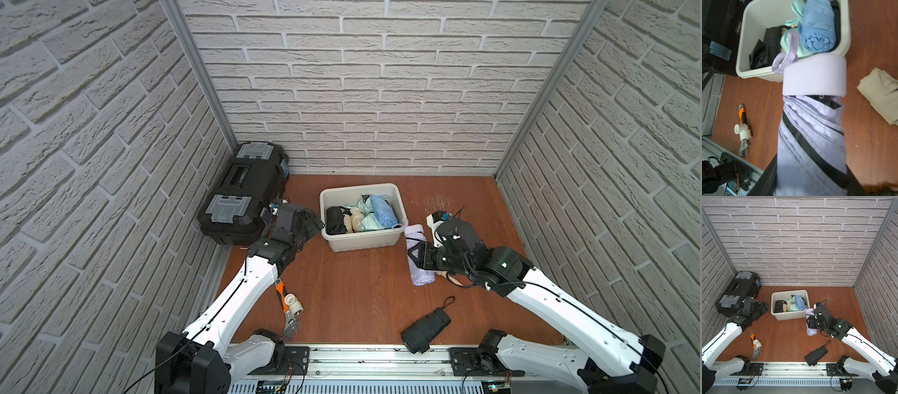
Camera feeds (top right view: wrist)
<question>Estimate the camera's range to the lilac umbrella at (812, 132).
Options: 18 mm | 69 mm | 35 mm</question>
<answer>69 mm</answer>
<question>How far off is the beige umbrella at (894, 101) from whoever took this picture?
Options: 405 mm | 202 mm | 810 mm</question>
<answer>202 mm</answer>
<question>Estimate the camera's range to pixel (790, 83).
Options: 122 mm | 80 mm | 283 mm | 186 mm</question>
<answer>80 mm</answer>
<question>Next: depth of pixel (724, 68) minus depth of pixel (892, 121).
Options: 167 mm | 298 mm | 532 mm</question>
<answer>298 mm</answer>
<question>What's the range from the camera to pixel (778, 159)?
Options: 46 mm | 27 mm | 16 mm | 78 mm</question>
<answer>78 mm</answer>
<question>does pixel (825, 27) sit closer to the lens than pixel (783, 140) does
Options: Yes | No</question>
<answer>No</answer>
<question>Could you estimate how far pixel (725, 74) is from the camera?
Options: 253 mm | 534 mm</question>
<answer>534 mm</answer>
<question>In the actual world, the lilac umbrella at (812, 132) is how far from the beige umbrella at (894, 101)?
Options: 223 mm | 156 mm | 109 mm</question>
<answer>223 mm</answer>
